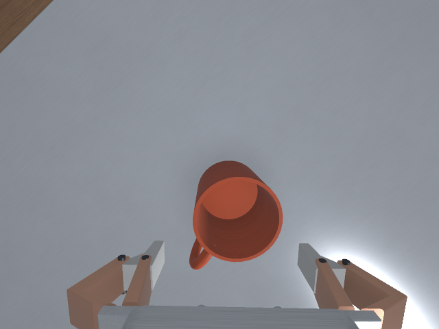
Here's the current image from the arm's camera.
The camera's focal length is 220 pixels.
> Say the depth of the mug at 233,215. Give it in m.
0.26 meters
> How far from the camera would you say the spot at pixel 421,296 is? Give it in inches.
12 inches
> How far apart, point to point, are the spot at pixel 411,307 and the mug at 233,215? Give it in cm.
29 centimeters
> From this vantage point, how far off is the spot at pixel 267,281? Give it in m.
0.28 meters
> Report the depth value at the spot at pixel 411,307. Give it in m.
0.30 meters
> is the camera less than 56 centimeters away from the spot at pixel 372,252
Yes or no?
yes
